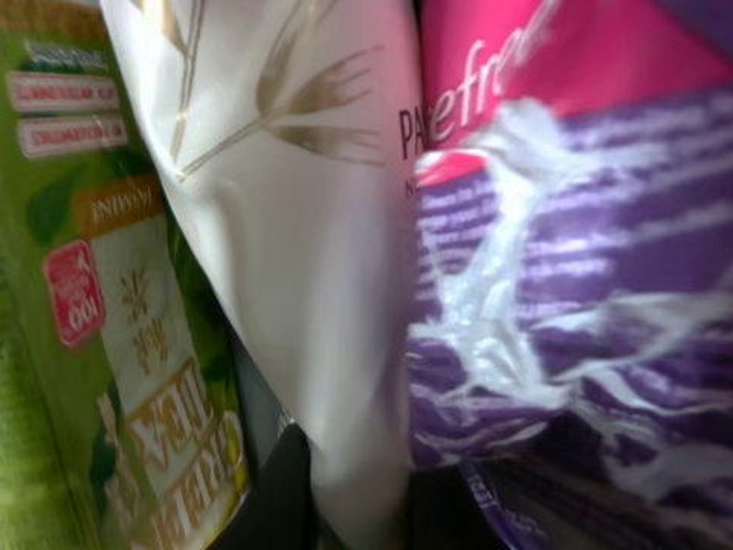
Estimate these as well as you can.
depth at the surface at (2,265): 7 centimetres.
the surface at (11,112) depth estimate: 7 centimetres.
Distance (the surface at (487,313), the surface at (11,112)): 8 centimetres.
